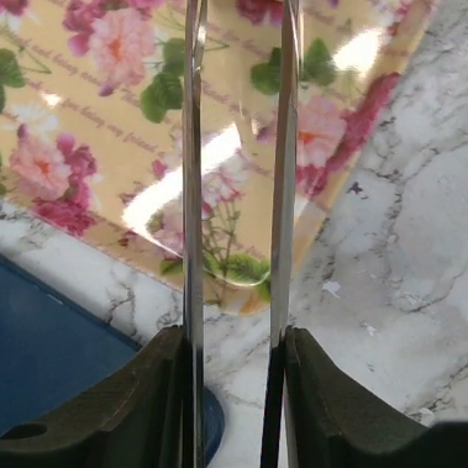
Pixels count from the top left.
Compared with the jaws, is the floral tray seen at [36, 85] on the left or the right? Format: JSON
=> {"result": "left"}
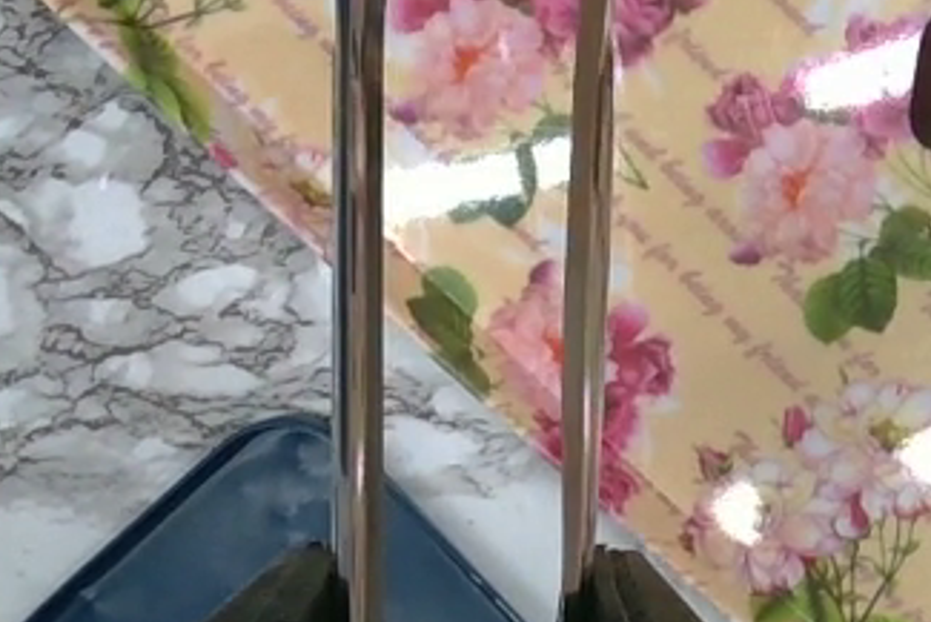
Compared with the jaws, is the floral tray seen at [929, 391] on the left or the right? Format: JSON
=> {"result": "right"}
